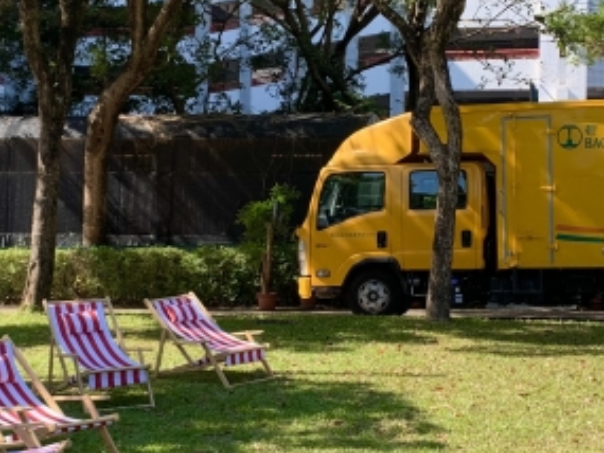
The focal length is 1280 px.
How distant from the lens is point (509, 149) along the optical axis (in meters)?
17.9

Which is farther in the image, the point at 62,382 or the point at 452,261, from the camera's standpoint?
the point at 452,261

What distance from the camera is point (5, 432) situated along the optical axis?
7.71 metres

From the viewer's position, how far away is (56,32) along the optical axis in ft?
98.6

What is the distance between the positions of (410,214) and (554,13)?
1068cm

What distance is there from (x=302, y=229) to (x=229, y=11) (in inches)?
844

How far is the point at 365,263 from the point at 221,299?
369 cm

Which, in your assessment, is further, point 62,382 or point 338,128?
point 338,128

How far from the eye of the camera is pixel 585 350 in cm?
1407

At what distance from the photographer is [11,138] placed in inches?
928

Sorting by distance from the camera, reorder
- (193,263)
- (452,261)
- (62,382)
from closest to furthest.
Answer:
(62,382) → (452,261) → (193,263)

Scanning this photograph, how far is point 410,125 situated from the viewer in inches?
731

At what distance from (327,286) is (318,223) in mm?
938

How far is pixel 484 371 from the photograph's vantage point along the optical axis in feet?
39.8

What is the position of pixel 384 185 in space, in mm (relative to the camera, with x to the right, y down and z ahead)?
(1183, -585, 18507)

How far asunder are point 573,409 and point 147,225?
558 inches

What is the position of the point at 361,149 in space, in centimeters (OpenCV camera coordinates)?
(86, -112, 1878)

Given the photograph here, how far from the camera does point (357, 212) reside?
18.6 m

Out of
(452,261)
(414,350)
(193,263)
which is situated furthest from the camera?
(193,263)

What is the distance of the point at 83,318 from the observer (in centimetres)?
1062

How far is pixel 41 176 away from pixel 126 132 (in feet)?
15.9

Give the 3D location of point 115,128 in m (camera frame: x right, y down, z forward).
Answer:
(-3.20, -1.68, 22.02)
